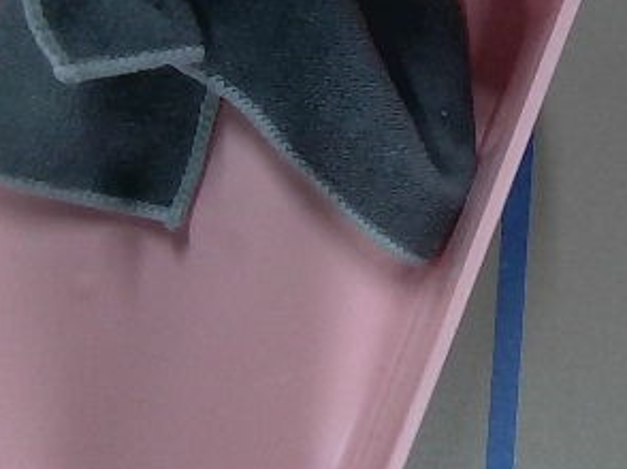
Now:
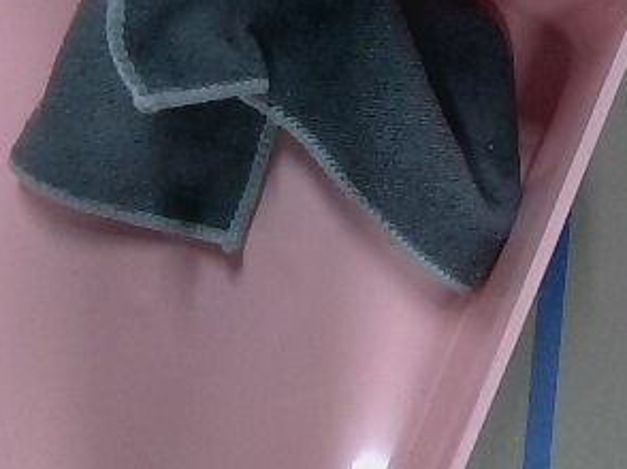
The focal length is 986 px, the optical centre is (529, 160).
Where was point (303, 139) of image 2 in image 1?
[246, 109]
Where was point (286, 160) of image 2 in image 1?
[231, 132]
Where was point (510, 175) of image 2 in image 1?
[465, 143]
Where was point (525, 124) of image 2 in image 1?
[480, 89]
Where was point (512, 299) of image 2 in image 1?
[460, 267]
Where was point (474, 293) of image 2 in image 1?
[430, 265]
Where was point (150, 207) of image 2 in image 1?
[88, 185]
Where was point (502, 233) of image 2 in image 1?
[457, 203]
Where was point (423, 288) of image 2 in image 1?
[377, 262]
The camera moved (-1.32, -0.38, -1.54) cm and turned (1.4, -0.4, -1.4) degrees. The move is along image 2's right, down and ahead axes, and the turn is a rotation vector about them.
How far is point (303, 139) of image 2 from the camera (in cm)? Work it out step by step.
In image 1: (246, 109)
Lens distortion: small
Without the rotation = (246, 109) rotated by (-1.4, 0.4, 1.4) degrees = (255, 126)
Shift in x = 255 - 303 = -48 px
Pixels from centre = 255 - 529 = -274 px
Depth = (focal length * move right - pixels from centre * move ahead) / shift = (986 * (-1.32) - (-274) * (-1.54)) / (-48) = (-1301.52 - 421.96) / (-48) = -1723.48 / (-48) = 35.9 cm
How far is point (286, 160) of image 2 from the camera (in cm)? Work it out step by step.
In image 1: (231, 132)
Lens distortion: small
Without the rotation = (231, 132) rotated by (-1.4, 0.4, 1.4) degrees = (239, 149)
Shift in x = 239 - 286 = -47 px
Pixels from centre = 239 - 529 = -290 px
Depth = (focal length * move right - pixels from centre * move ahead) / shift = (986 * (-1.32) - (-290) * (-1.54)) / (-47) = (-1301.52 - 446.6) / (-47) = -1748.12 / (-47) = 37.2 cm
